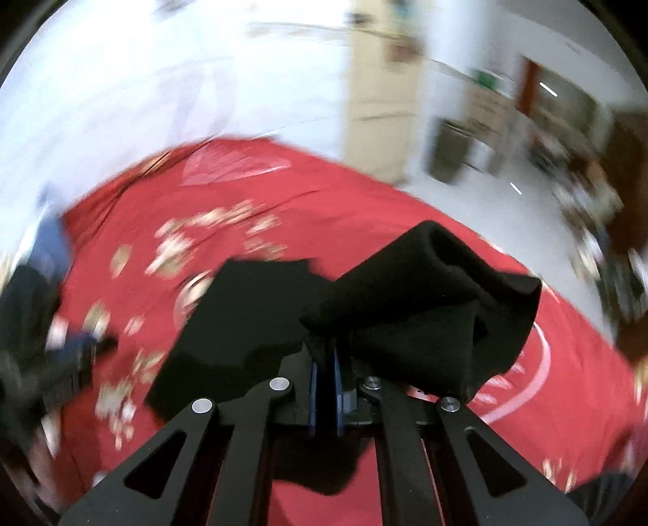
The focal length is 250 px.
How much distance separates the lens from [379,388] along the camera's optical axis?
0.243ft

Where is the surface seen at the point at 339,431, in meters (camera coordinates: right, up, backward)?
(0.005, -0.048, -0.064)

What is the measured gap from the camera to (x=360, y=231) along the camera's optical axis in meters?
0.348

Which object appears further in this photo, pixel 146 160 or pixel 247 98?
pixel 247 98

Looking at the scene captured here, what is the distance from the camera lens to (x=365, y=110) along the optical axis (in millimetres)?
900

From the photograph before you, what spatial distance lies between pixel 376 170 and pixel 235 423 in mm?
1386

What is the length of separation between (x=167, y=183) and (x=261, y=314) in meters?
0.377

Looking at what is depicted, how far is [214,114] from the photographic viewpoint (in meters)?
0.492

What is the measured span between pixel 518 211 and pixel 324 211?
7.141 ft

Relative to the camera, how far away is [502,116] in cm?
156.8

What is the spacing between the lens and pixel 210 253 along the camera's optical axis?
0.312 m

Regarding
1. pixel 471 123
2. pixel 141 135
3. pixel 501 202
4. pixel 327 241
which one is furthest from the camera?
pixel 471 123

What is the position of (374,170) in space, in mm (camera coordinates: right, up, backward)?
(285, 552, -1252)

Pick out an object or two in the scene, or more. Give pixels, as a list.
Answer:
- black pants (425, 308)

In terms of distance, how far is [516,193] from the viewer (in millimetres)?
1875

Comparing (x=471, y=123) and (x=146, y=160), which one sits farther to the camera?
(x=471, y=123)

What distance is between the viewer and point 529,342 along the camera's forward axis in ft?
0.744

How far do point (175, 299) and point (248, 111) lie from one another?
1.817ft
